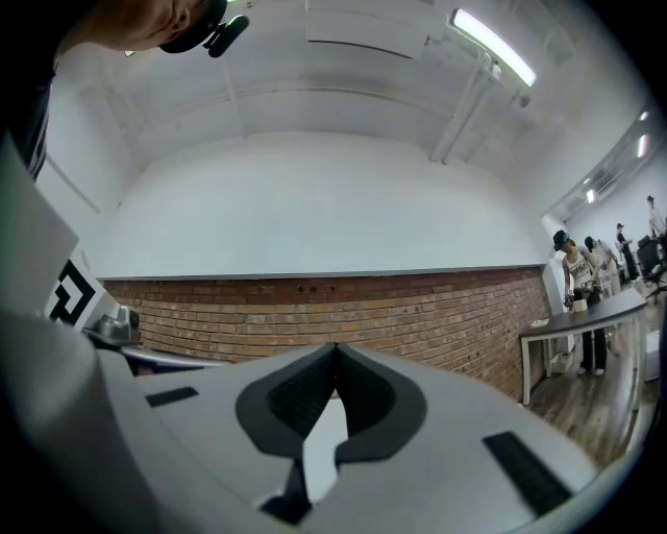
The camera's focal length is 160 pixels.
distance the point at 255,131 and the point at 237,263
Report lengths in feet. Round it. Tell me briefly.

Close to 6 feet.

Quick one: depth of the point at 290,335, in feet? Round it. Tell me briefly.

I'd say 3 feet.

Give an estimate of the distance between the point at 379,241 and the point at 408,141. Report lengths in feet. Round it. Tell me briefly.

They're about 6 feet apart.

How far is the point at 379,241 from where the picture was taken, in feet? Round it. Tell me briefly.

Approximately 3 feet.

